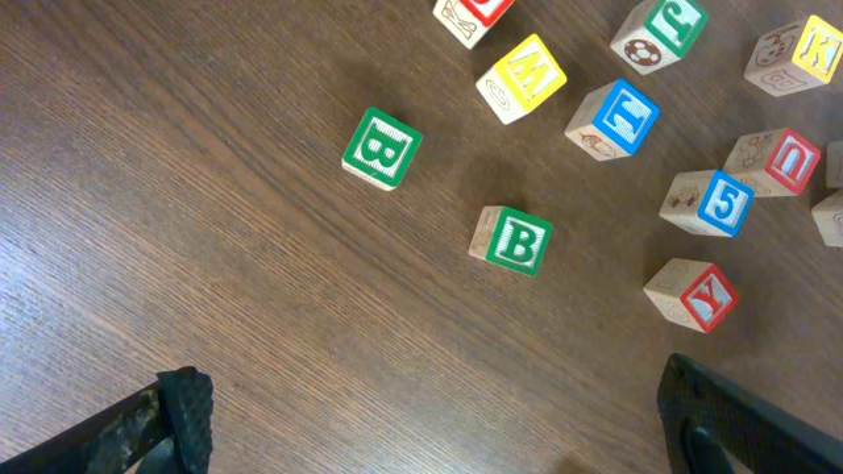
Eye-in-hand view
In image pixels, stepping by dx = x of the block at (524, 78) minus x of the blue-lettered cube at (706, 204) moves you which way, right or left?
left
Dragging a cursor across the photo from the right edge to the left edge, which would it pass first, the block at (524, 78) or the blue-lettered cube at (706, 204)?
the blue-lettered cube
